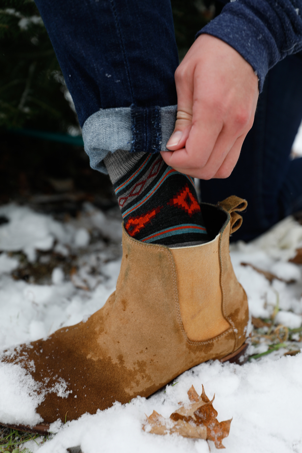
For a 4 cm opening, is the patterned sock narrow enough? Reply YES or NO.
NO
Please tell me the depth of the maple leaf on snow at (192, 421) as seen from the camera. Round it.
36 cm
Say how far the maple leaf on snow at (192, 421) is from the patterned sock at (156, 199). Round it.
24 cm
